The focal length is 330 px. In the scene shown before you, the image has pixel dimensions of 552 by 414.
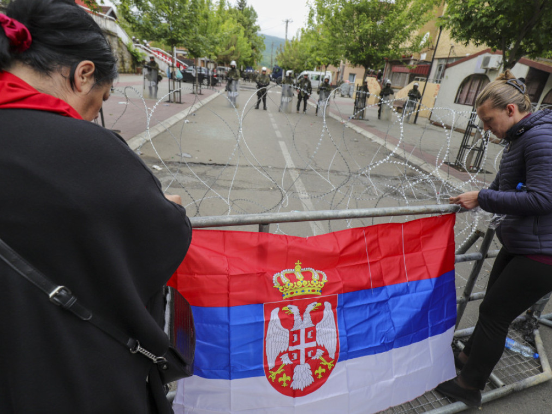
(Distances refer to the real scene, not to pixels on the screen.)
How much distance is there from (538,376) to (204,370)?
2469 mm

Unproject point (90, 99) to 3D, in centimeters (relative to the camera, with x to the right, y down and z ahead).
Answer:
(-54, -31, 94)

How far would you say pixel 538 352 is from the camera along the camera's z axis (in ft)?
8.77

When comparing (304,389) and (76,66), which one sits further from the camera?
(304,389)

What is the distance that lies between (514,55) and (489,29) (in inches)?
34.1

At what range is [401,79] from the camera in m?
30.2

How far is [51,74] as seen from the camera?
2.74ft

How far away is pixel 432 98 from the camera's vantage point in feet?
66.9

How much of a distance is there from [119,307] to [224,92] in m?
27.7

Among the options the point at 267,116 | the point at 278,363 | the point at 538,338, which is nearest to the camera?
the point at 278,363

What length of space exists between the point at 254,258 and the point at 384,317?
86 cm

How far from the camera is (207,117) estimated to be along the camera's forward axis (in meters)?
13.5

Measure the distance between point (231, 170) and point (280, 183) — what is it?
1204 mm

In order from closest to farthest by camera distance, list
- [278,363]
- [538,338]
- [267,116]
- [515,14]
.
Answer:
[278,363] < [538,338] < [515,14] < [267,116]

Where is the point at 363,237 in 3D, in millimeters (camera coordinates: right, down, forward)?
(491, 172, 1821)

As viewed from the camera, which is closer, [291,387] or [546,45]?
[291,387]

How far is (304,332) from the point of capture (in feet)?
5.58

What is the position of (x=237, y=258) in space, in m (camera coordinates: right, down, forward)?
(-0.19, 0.26, 1.62)

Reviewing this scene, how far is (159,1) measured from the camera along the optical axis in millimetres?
12808

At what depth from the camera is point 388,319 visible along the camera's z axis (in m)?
1.90

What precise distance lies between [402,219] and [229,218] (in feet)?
12.8

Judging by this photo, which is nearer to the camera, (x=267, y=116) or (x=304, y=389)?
(x=304, y=389)

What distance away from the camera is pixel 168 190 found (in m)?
5.18
